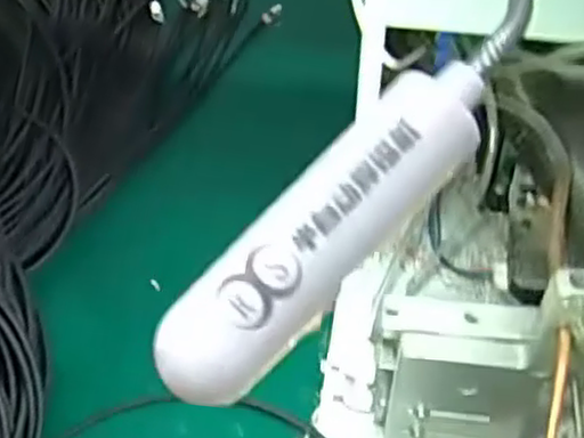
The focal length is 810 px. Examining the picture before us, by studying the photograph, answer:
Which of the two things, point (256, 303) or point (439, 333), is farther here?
point (439, 333)

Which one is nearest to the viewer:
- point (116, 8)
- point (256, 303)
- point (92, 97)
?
point (256, 303)

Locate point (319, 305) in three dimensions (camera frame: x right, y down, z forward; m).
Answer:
(0.006, 0.018, 0.168)

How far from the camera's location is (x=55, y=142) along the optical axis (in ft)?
1.736

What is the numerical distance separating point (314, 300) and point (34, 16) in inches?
21.63

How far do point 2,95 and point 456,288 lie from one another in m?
0.333

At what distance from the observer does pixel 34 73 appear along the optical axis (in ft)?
1.893

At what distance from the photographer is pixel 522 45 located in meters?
0.382

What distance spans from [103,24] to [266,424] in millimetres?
362

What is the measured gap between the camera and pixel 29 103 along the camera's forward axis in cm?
55.1

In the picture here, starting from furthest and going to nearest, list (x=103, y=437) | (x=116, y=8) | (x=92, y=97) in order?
1. (x=116, y=8)
2. (x=92, y=97)
3. (x=103, y=437)

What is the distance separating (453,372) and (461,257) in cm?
15.1

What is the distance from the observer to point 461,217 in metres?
0.509

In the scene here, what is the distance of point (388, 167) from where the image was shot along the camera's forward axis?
165 millimetres

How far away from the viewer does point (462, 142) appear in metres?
0.172

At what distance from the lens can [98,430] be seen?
0.417 m

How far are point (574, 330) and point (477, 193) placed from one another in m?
0.220

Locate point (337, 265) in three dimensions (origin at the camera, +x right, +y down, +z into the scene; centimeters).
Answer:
(0.9, 0.9, 16.4)

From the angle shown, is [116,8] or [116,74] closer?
[116,74]

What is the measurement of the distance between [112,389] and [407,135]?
12.44 inches

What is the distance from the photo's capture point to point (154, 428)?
0.424 meters

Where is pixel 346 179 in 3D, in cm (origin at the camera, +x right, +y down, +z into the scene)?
(1.1, -0.8, 16.4)

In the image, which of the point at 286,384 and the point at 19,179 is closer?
the point at 286,384
